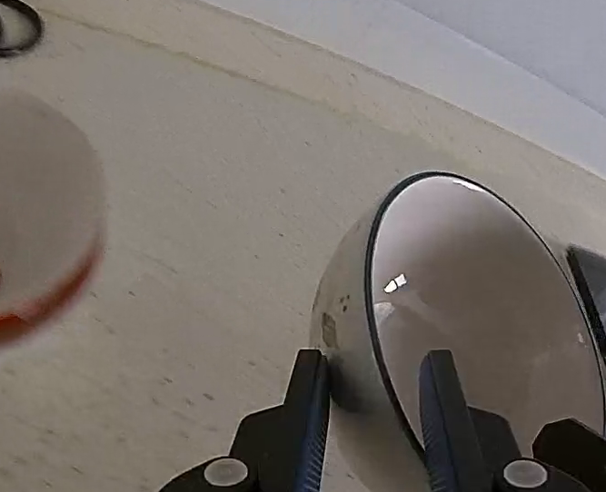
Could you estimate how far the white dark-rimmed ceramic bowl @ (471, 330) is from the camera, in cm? I'd estimate 17.1cm.
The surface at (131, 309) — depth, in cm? 25.3cm, roughly.
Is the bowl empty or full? It looks empty.
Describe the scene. A black two-fingered gripper is at a shiny white bowl with a dark rim, with one finger inside the bowl and the other outside. The bowl is over a speckled beige surface. A blurry white and orange-red object is at the left, and parts of dark objects show at the left and right edges.
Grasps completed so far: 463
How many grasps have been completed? 463 grasps
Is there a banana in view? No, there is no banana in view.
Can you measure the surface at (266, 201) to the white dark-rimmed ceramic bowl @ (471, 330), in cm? 18.5cm
